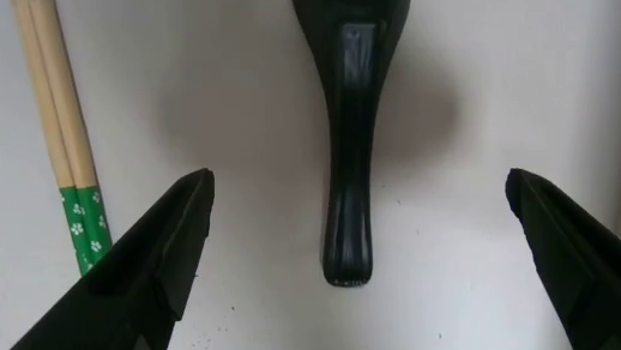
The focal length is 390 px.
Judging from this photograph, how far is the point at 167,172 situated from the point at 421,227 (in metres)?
0.118

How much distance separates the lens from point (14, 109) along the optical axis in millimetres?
172

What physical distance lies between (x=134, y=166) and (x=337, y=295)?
0.111m

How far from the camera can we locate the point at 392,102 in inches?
6.52

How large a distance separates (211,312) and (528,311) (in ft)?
0.517

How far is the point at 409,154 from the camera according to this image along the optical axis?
0.170 meters

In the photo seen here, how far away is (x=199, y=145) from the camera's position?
0.176m

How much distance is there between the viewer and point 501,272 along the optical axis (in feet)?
0.599

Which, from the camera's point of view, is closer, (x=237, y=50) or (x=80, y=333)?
(x=80, y=333)

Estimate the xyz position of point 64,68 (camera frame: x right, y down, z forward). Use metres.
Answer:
(-0.102, -0.044, 0.169)

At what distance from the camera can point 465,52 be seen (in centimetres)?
15.9

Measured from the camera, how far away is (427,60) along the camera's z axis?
0.527ft

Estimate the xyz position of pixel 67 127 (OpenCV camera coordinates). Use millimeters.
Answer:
(-101, -20, 171)

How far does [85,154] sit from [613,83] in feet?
0.751

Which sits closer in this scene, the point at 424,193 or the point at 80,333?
the point at 80,333

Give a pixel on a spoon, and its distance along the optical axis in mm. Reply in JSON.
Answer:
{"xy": [349, 130], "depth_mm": 151}

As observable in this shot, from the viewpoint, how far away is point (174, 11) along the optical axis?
0.167 meters
